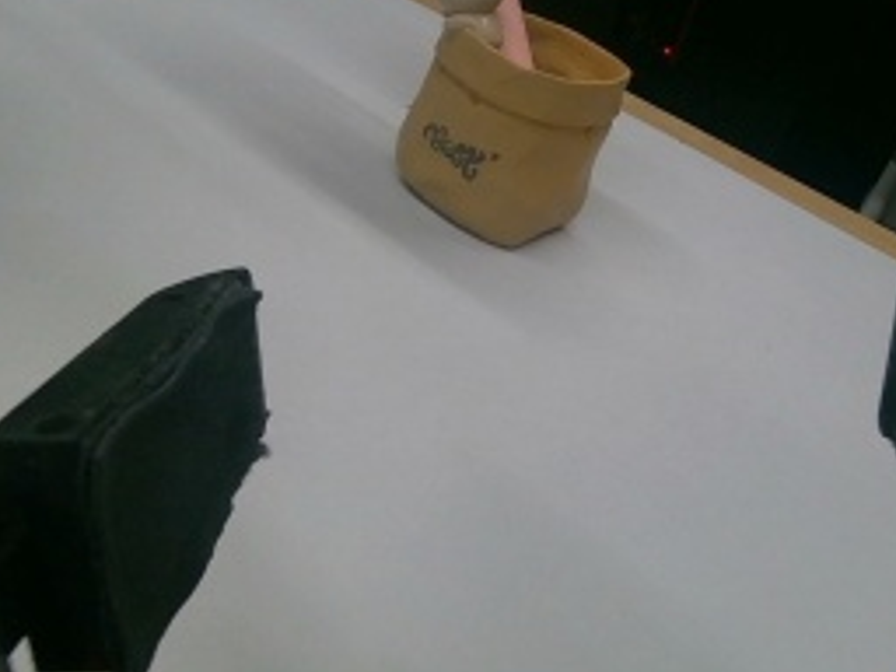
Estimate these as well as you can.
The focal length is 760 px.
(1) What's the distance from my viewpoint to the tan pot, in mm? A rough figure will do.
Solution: ~292 mm
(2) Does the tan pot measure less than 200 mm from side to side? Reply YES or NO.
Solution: YES
